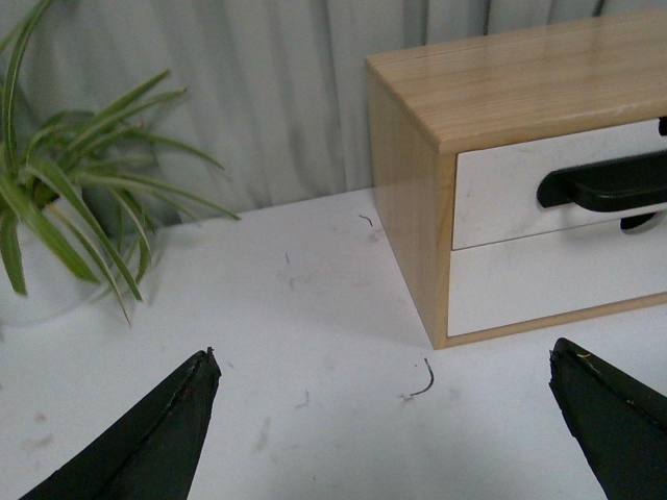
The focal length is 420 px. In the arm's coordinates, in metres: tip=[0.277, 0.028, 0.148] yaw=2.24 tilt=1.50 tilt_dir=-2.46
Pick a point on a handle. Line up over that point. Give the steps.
Handle: at (628, 182)
Where the gripper would land: below the image
Offset right in the image ≈ 0.180 m
Offset up in the image ≈ 0.178 m
Image right, in the arm's axes = (cos(yaw), sin(yaw)) = (cos(2.24), sin(2.24)) = (-0.620, 0.784)
Image up, in the arm's axes = (-sin(yaw), cos(yaw)) = (-0.784, -0.620)
Move = offset right × image right + offset up × image up = 0.180 × (-0.620, 0.784) + 0.178 × (-0.784, -0.620) = (-0.251, 0.031) m
Target = tip + move = (0.277, 0.028) + (-0.251, 0.031) = (0.026, 0.059) m
Distance to move = √((-0.251)² + 0.031²) = 0.253 m
Already lined up (within 0.02 m)? 0.253 ≥ 0.02, so no
